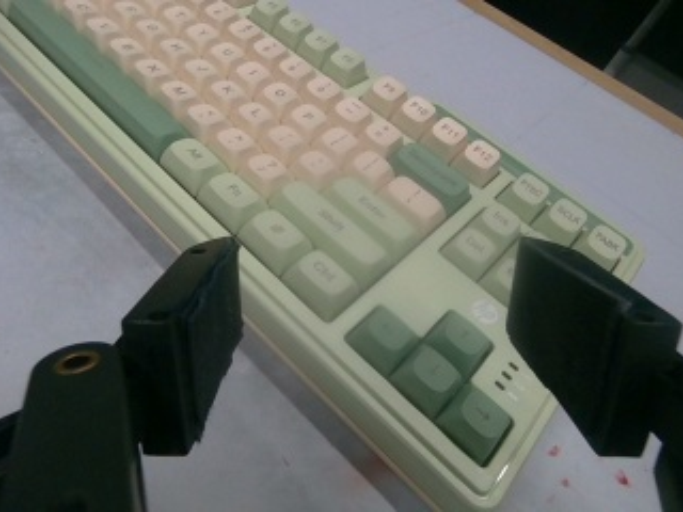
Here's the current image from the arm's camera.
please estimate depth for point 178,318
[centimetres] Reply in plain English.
The camera is separated from point 178,318 by 7.0 cm.

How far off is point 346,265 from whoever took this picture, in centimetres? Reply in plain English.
The z-distance from the camera to point 346,265 is 16.6 cm.

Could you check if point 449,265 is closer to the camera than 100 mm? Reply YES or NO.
NO.

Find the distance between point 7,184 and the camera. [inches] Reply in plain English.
Point 7,184 is at a depth of 7.2 in.

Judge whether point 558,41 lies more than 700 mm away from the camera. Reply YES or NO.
YES.

